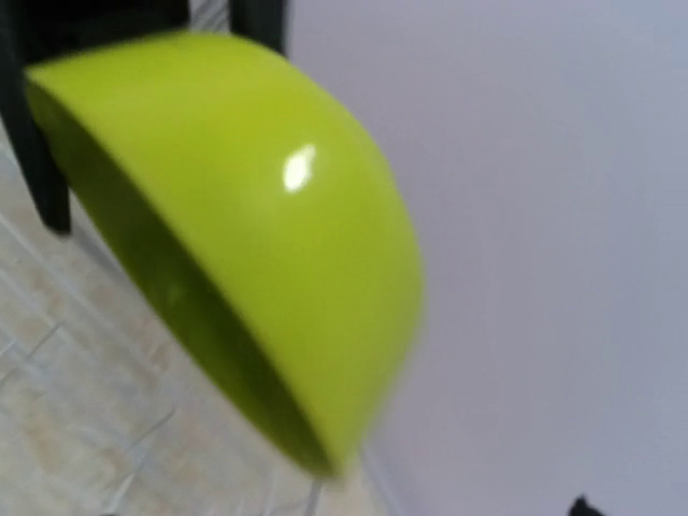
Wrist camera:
- The spot at column 516, row 243 or the spot at column 138, row 348, which one's closer?
- the spot at column 138, row 348
- In this picture, how far from the camera is the spot at column 247, row 479 (millimetres)?
- 424 mm
- Out of the spot at column 634, row 391 and the spot at column 155, row 477, which one is the farther away?
- the spot at column 634, row 391
